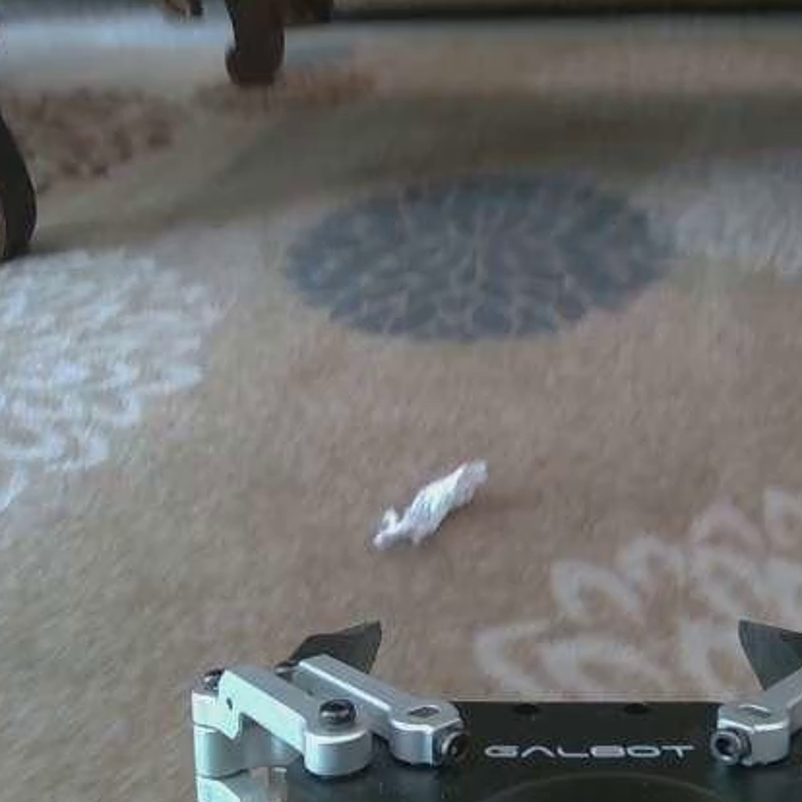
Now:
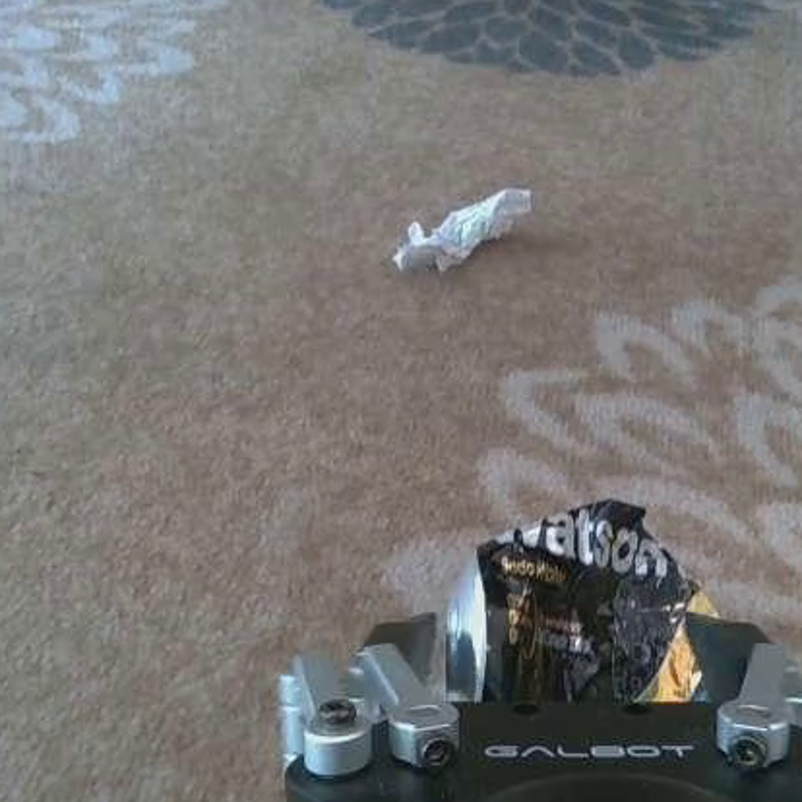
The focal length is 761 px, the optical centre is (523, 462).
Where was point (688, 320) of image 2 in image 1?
[633, 557]
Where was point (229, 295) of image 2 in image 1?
[239, 590]
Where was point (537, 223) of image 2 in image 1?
[496, 485]
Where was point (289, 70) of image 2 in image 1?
[279, 370]
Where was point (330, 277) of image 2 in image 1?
[323, 562]
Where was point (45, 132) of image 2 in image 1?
[80, 460]
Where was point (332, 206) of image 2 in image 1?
[321, 493]
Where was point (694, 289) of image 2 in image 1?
[636, 527]
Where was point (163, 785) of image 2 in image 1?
out of view
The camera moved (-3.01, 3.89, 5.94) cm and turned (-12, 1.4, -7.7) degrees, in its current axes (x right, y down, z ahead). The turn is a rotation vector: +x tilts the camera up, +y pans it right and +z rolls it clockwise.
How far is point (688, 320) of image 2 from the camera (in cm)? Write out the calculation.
Match in image 1: (633, 557)
Lens distortion: small
With the camera's turn undone = (633, 557) rotated by (12, -1.4, 7.7) degrees = (611, 410)
Shift in y = 410 − 320 = 90 px
Pixels from centre = 410 − 462 = -52 px
Depth = (focal length × move down − pixels from centre × move ahead) ÷ shift = (761 × 3.89 − (-52) × 5.94) ÷ 90 = (2960.29 − (-308.88)) ÷ 90 = 3269.17 ÷ 90 = 36.3 cm
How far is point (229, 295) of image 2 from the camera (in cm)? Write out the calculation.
Match in image 1: (239, 590)
Lens distortion: small
With the camera's turn undone = (239, 590) rotated by (12, -1.4, 7.7) degrees = (216, 390)
Shift in y = 390 − 295 = 95 px
Pixels from centre = 390 − 462 = -72 px
Depth = (focal length × move down − pixels from centre × move ahead) ÷ shift = (761 × 3.89 − (-72) × 5.94) ÷ 95 = (2960.29 − (-427.68)) ÷ 95 = 3387.97 ÷ 95 = 35.7 cm
